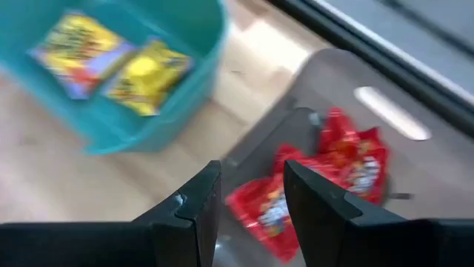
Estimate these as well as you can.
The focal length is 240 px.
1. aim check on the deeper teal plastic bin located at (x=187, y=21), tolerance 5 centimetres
no
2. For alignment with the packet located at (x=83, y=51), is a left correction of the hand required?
yes
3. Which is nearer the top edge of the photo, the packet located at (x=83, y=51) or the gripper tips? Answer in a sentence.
The packet located at (x=83, y=51) is nearer the top of the photo than the gripper tips.
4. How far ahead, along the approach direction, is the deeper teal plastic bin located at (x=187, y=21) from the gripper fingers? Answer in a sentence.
Ignoring sideways offset, the deeper teal plastic bin located at (x=187, y=21) is ahead of the fingertips along the gripper's pointing direction by 6.0 inches.
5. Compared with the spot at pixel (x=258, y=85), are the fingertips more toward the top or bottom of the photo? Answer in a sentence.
The fingertips are closer to the bottom edge than the spot at pixel (x=258, y=85).
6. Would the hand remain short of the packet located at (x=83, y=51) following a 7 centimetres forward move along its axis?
yes
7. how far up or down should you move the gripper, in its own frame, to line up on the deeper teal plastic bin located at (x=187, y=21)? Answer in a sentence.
The gripper's vertical error to the deeper teal plastic bin located at (x=187, y=21), expressed in its own frame, is 2.9 inches up.
